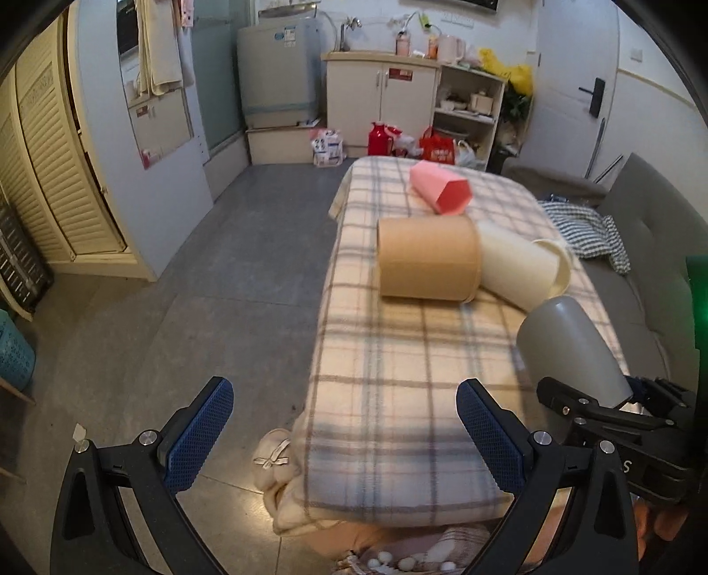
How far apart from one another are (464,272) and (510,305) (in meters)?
0.106

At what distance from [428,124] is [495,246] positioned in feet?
5.667

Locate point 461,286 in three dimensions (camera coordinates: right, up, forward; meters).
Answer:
(0.102, 0.014, 0.222)

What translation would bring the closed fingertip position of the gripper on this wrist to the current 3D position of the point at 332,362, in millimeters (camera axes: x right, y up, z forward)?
(-9, -15, 93)

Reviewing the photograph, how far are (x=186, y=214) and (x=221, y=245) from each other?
0.285 meters

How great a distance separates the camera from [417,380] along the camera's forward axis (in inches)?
8.42

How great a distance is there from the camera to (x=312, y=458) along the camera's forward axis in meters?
0.174

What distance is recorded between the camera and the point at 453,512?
0.142m

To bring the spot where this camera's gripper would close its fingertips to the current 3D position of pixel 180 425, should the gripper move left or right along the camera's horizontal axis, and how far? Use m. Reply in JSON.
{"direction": "left", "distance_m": 0.052}

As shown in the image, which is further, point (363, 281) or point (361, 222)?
point (361, 222)

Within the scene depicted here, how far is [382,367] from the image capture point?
8.71 inches

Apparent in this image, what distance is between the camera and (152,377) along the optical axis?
0.711m

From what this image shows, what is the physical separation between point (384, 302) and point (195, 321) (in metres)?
0.819

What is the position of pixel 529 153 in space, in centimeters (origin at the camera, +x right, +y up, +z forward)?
(139.3, 113.1, 147.1)

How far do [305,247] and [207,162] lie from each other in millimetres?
834

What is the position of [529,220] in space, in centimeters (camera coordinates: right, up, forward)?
(33.0, 14.7, 38.9)

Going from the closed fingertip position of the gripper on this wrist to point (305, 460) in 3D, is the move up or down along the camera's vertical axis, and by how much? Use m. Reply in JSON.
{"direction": "down", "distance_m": 0.080}

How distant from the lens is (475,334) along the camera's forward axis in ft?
0.797

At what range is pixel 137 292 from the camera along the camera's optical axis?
945mm

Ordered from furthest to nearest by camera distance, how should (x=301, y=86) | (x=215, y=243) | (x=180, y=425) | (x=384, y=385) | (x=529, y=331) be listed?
(x=301, y=86)
(x=215, y=243)
(x=384, y=385)
(x=529, y=331)
(x=180, y=425)

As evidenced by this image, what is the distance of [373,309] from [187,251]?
1.161 meters

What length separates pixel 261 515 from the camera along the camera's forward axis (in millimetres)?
494

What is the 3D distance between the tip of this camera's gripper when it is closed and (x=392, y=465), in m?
0.098

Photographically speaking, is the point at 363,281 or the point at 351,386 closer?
the point at 351,386

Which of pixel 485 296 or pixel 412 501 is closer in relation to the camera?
pixel 412 501

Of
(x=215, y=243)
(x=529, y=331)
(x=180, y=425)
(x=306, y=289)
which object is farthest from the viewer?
(x=215, y=243)

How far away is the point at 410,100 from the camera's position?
1.362 m
